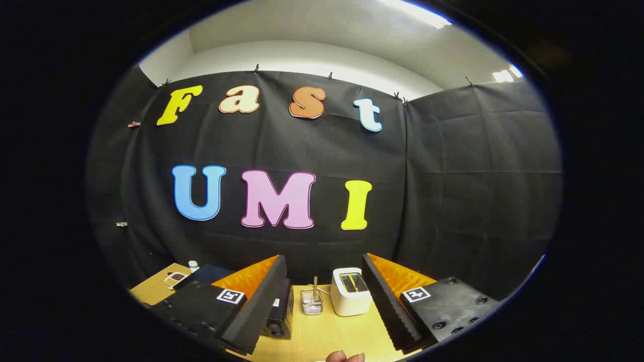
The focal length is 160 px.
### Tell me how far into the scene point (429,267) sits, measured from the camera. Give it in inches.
28.6 inches.

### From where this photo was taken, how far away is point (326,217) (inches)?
Depth: 32.2 inches.

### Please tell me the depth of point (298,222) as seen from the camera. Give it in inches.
Depth: 30.5 inches.

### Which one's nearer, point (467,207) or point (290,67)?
Point (467,207) is closest.

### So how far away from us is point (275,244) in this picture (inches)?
Maybe 29.1 inches.

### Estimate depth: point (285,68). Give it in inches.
About 32.1 inches.

